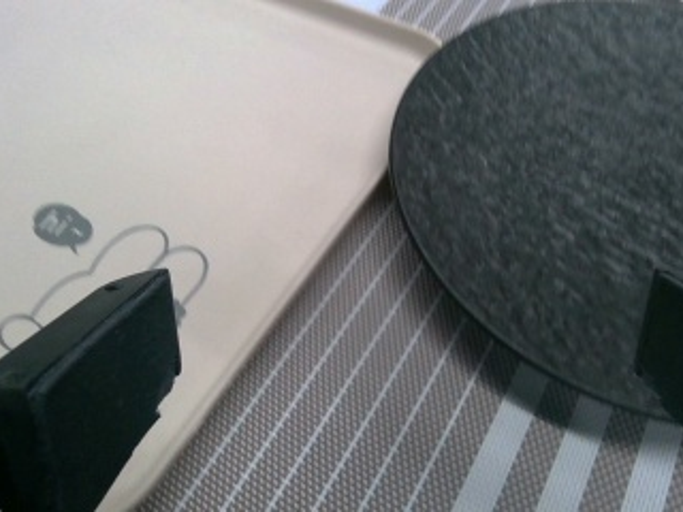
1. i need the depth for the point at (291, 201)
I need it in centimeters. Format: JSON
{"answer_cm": 21.3}
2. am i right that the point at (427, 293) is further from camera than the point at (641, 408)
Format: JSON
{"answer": true}
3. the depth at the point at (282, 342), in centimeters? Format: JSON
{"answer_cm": 18.1}
